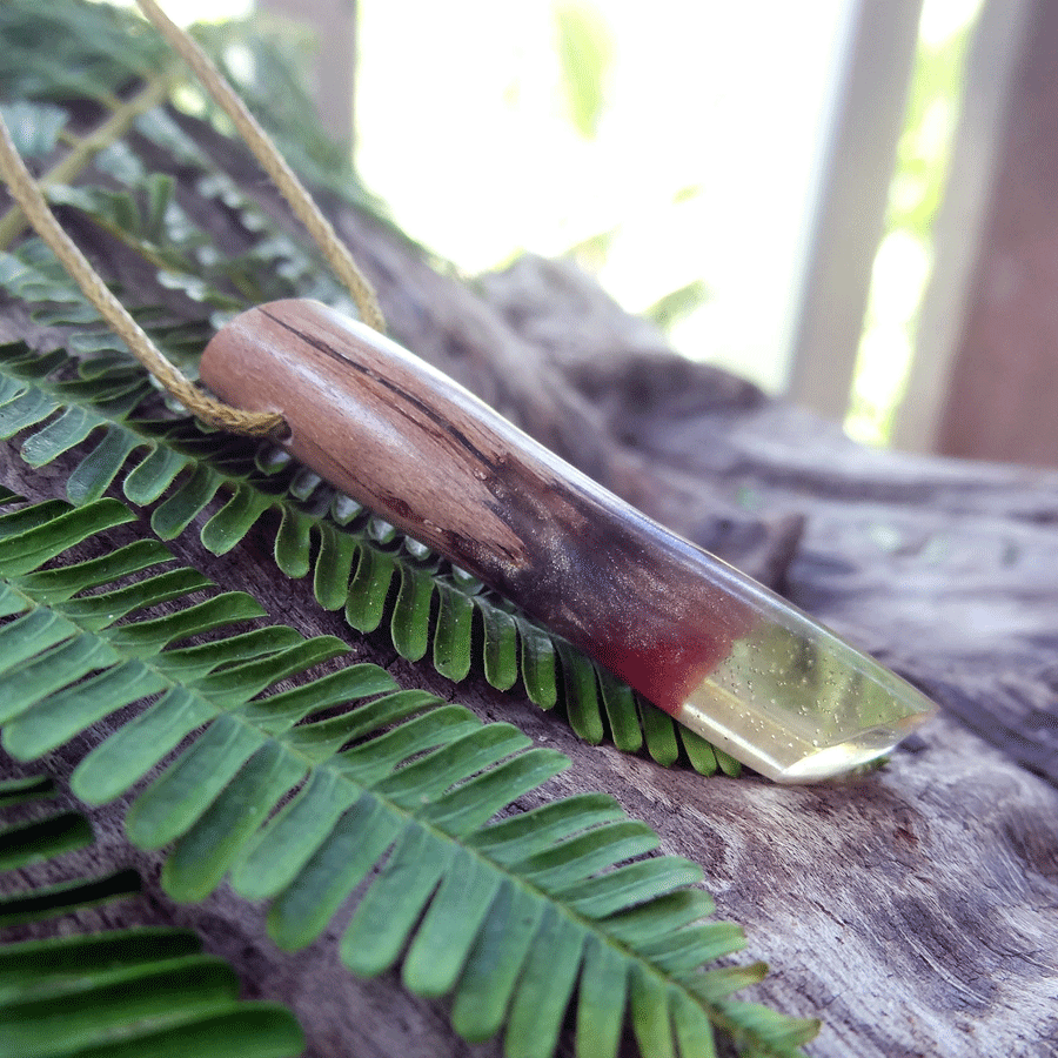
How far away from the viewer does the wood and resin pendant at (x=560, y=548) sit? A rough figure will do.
0.09 m

